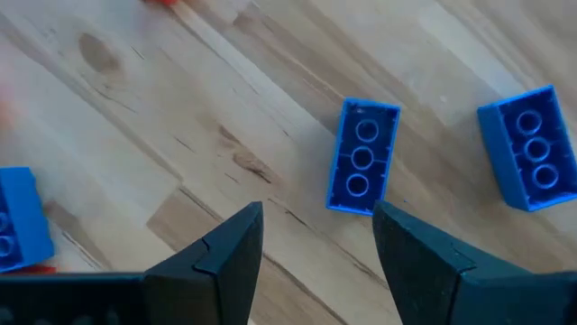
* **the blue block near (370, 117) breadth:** 3.2 cm.
